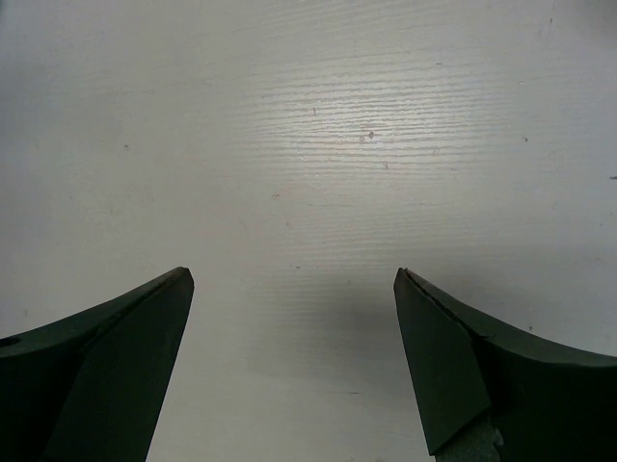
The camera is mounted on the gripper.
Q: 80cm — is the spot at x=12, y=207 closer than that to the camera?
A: Yes.
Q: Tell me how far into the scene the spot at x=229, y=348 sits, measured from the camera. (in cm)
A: 28.7
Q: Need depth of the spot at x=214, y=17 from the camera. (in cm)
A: 26.0
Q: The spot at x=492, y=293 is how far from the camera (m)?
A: 0.234
